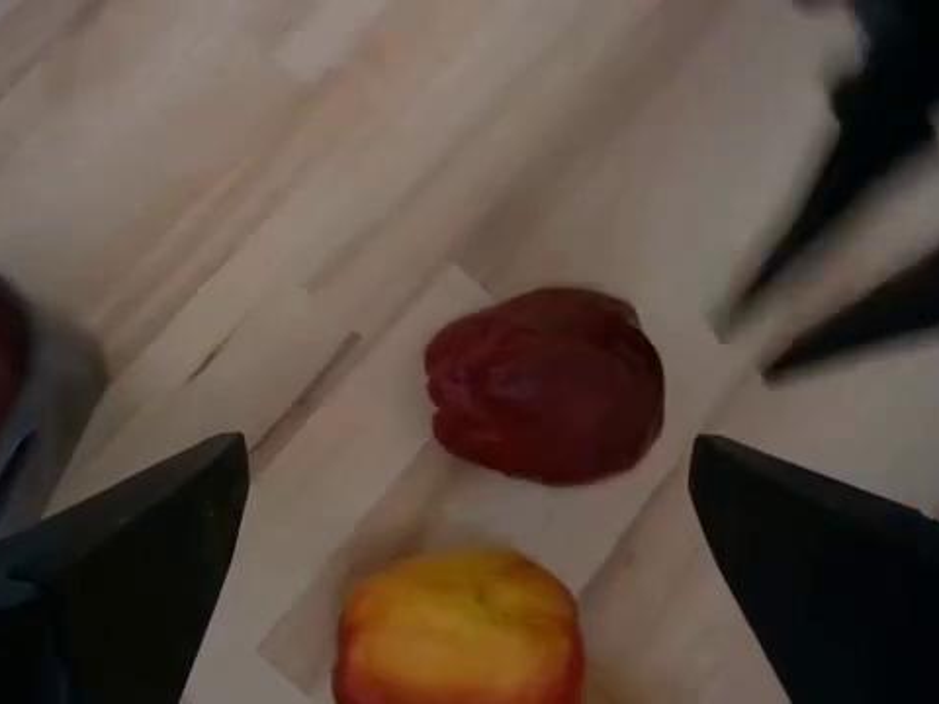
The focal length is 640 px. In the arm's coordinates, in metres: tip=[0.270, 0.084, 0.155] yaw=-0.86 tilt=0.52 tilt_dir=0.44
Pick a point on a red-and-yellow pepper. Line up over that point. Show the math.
Red-and-yellow pepper: pixel (458, 626)
Spot straight below the gripper: (390, 463)
Offset right in the picture ≈ 0.017 m
Offset up in the picture ≈ -0.052 m
Picture right, in the arm's axes = (cos(yaw), sin(yaw)) = (cos(-0.86), sin(-0.86)) = (0.652, -0.758)
Picture up, in the arm's axes = (-sin(yaw), cos(yaw)) = (0.758, 0.652)
Move = offset right · picture right + offset up · picture up = 0.017 · (0.652, -0.758) + (-0.052) · (0.758, 0.652) = (-0.028, -0.047) m
Goal = tip + move = (0.270, 0.084) + (-0.028, -0.047) = (0.242, 0.037) m
Distance to move = √((-0.028)² + (-0.047)²) = 0.055 m
Lined up before moving (within 0.02 m)? 0.055 ≥ 0.02, so no
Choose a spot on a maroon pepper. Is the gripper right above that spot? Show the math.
Maroon pepper: pixel (544, 382)
Spot straight below the gripper: (390, 463)
Offset right in the picture ≈ 0.044 m
Offset up in the picture ≈ 0.027 m
Picture right, in the arm's axes = (cos(yaw), sin(yaw)) = (cos(-0.86), sin(-0.86)) = (0.652, -0.758)
Picture up, in the arm's axes = (-sin(yaw), cos(yaw)) = (0.758, 0.652)
Move = offset right · picture right + offset up · picture up = 0.044 · (0.652, -0.758) + 0.027 · (0.758, 0.652) = (0.049, -0.016) m
Goal = tip + move = (0.270, 0.084) + (0.049, -0.016) = (0.319, 0.068) m
Distance to move = √(0.049² + (-0.016)²) = 0.052 m
Lined up (within 0.02 m)? 0.052 ≥ 0.02, so no
